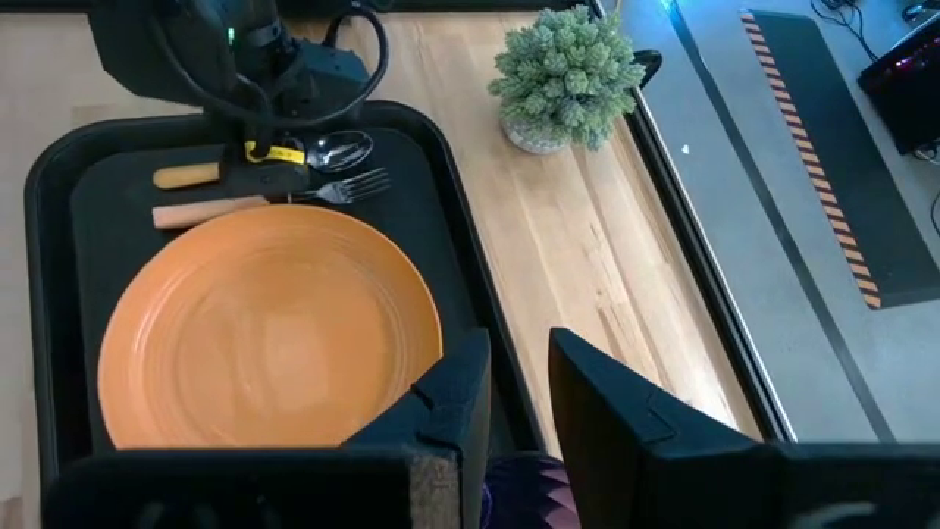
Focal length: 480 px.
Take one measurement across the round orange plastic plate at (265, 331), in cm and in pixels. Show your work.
Physical span ≈ 24.8 cm
Opposite edges: (107, 326), (439, 326)
Span in the image = 439 - 107 = 332 px
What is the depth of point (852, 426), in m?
1.599
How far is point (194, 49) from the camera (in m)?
0.240
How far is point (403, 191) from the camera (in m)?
0.489
